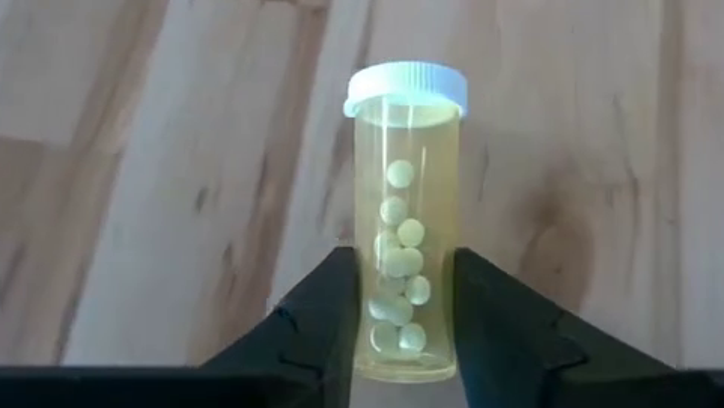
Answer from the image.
Q1. Length of the straight line joining the point at (565,179) and the point at (253,44)? (Unit: mm) Roughly is fine. Digits only.
A1. 87

Q2. Depth to the point at (632,88), please. (Unit: mm) Roughly is fine. Digits only.
A2. 123

Q3. distance from camera to the point at (363,322)? (Unit: mm) Roughly is fine. Digits only.
A3. 97

Q4. Determine whether the point at (649,267) is positioned at a distance of less than 180 mm from the camera. (Y/N)
A4. Y.

